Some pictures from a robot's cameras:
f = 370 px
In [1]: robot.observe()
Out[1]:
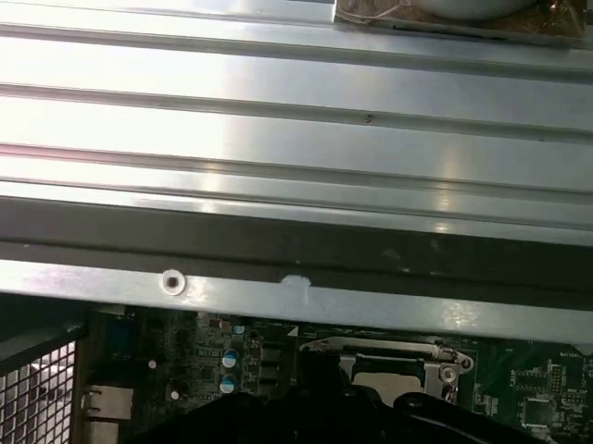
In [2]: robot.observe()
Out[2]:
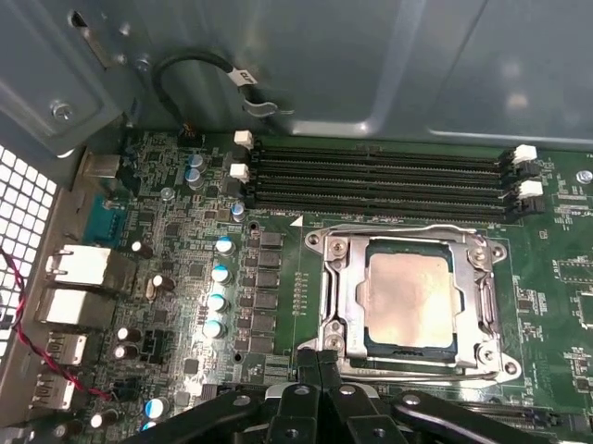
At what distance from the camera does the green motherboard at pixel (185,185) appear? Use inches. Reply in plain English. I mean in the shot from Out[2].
Looks like 8.0in.
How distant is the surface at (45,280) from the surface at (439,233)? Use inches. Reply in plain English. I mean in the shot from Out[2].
About 7.3in apart.
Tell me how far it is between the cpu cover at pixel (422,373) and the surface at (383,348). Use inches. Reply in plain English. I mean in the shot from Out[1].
It comes to 1.0in.
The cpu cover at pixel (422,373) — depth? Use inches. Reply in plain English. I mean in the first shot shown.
The camera is 8.3in from the cpu cover at pixel (422,373).
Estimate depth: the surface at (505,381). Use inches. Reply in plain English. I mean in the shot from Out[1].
The depth is 8.5in.
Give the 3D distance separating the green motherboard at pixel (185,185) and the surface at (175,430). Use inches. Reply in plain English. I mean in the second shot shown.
Roughly 5.5in in a straight line.
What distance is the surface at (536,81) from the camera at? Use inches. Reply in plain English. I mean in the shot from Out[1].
Somewhere near 9.4in.
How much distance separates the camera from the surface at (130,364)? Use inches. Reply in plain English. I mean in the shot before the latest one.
8.3in from the camera.
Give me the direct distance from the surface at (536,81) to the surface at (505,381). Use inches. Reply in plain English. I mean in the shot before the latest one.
I get 7.6in.
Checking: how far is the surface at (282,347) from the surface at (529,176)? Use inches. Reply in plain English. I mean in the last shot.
About 5.9in, straight-line.
